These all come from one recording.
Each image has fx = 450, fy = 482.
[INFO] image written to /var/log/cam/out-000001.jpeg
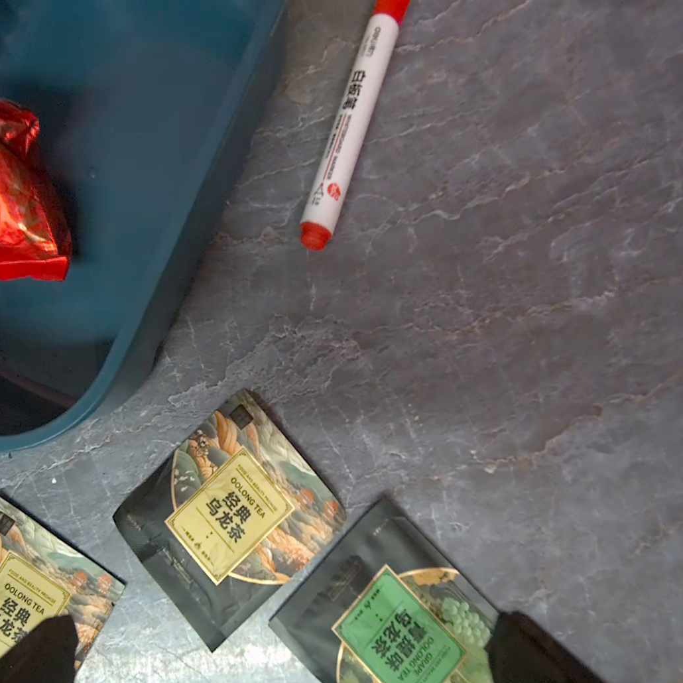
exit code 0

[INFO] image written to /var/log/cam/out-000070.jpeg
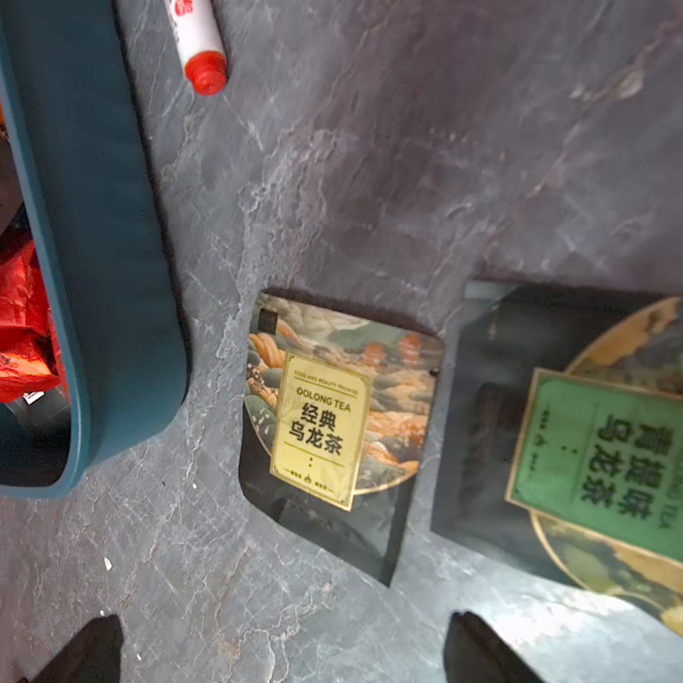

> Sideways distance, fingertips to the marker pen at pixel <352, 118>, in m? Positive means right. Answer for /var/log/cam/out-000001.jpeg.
+0.033
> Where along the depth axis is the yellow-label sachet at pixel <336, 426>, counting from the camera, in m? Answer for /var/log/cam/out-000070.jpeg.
0.168
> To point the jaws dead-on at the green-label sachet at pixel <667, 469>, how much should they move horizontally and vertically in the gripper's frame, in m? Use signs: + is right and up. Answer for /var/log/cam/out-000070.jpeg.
(+0.094, +0.023)
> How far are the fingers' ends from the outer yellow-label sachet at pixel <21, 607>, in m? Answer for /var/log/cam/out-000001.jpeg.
0.184
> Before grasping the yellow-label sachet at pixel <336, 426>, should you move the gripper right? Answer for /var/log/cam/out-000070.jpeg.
yep
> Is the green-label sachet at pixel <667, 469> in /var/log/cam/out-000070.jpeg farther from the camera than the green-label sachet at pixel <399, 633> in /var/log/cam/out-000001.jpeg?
nope
